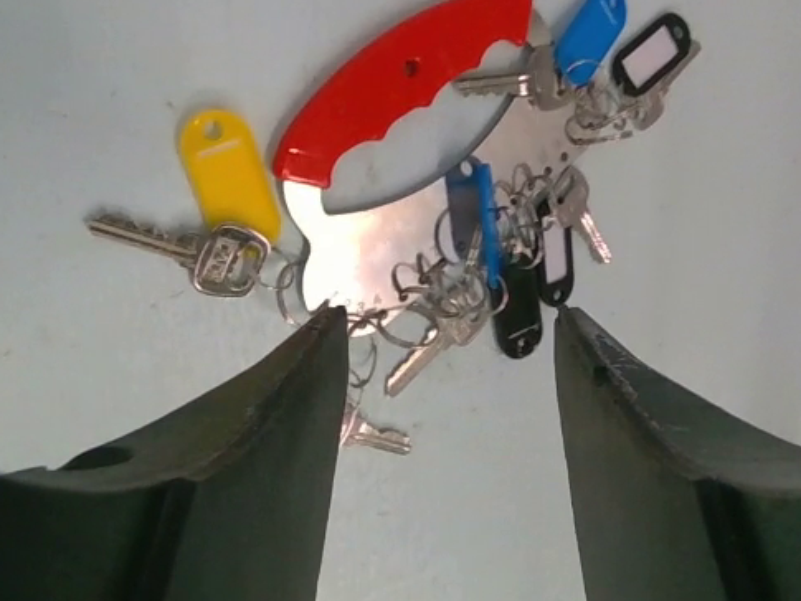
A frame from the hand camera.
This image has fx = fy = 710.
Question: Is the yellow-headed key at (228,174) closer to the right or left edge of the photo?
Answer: Left

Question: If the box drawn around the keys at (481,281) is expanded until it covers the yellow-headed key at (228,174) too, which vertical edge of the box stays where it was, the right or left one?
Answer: Right

